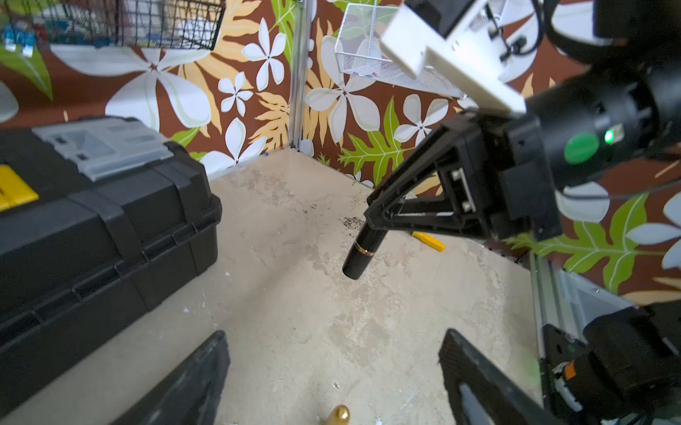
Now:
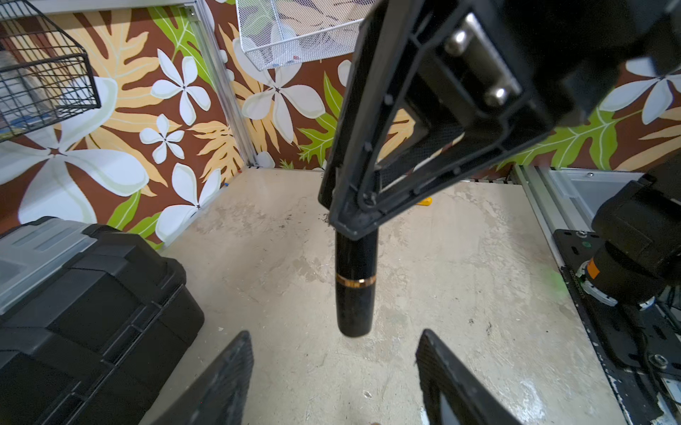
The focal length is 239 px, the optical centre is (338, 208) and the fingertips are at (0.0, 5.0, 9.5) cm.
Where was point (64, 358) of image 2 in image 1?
[121, 235]
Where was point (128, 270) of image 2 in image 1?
[188, 190]
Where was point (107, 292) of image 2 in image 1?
[167, 200]
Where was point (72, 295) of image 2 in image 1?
[146, 190]
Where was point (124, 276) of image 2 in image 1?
[184, 193]
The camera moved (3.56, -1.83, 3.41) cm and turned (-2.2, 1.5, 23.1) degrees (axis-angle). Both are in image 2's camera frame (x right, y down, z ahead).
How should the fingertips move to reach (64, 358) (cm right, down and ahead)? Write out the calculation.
Match in image 1: (121, 235)
Lens distortion: small
With the camera's turn undone = (121, 235) rotated by (2.2, -1.5, -23.1) degrees = (139, 312)
Disparity in x = 139 - 64 = 75 px
Pixels from centre = 139 - 338 = -199 px
Depth = (focal length * move right - pixels from centre * move ahead) / disparity = (239 * 3.56 - (-199) * 3.41) / 75 = (850.84 - (-678.59)) / 75 = 1529.43 / 75 = 20.4 cm
Right of the camera ~ -23.5 cm
Down from the camera ~ 12.0 cm
From the fingertips = (right, down, depth) - fingertips = (-23.5, 12.0, 20.4) - (0.0, 5.0, 9.5) = (-23.5, 7.0, 10.9) cm
If I closed now, would that point be between the fingertips? no
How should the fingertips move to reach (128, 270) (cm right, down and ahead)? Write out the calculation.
Match in image 1: (188, 190)
Lens distortion: small
With the camera's turn undone = (188, 190) rotated by (2.2, -1.5, -23.1) degrees = (183, 243)
Disparity in x = 183 - 128 = 55 px
Pixels from centre = 183 - 338 = -155 px
Depth = (focal length * move right - pixels from centre * move ahead) / disparity = (239 * 3.56 - (-155) * 3.41) / 55 = (850.84 - (-528.55)) / 55 = 1379.39 / 55 = 25.1 cm
Right of the camera ~ -22.1 cm
Down from the camera ~ 6.1 cm
From the fingertips = (right, down, depth) - fingertips = (-22.1, 6.1, 25.1) - (0.0, 5.0, 9.5) = (-22.1, 1.1, 15.6) cm
If I closed now, would that point be between the fingertips? no
